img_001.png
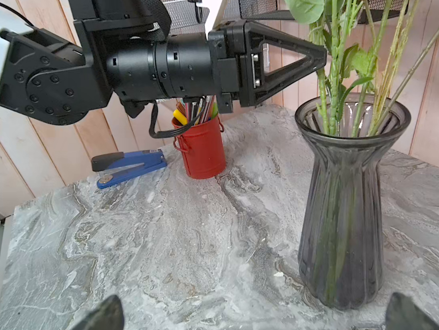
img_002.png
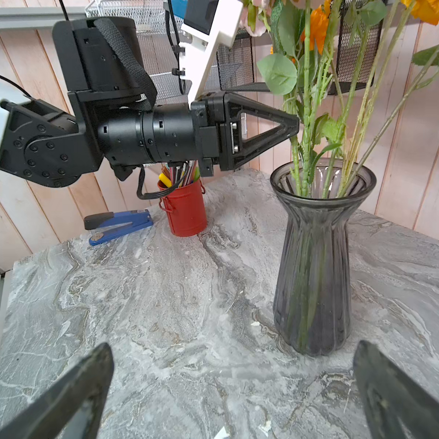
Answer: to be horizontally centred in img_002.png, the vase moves left.
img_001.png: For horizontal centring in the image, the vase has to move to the left.
